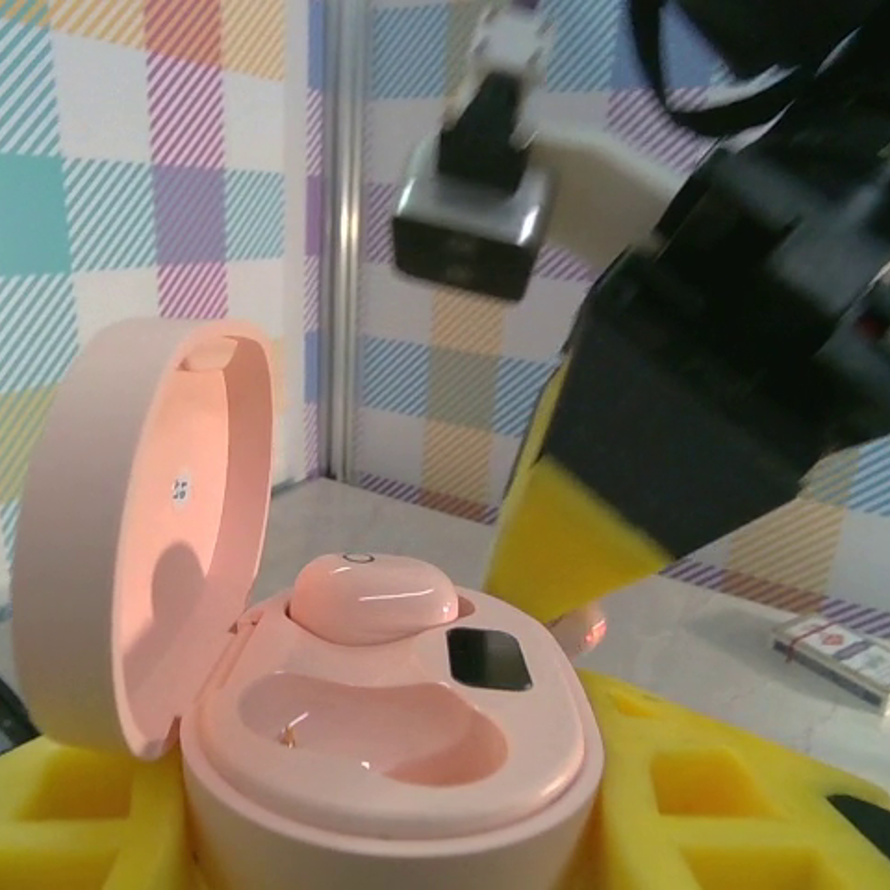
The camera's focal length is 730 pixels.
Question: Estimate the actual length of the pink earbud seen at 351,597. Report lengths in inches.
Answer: 0.8

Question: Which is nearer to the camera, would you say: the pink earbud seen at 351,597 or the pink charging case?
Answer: pink charging case

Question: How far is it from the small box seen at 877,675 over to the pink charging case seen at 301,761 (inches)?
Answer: 22.9

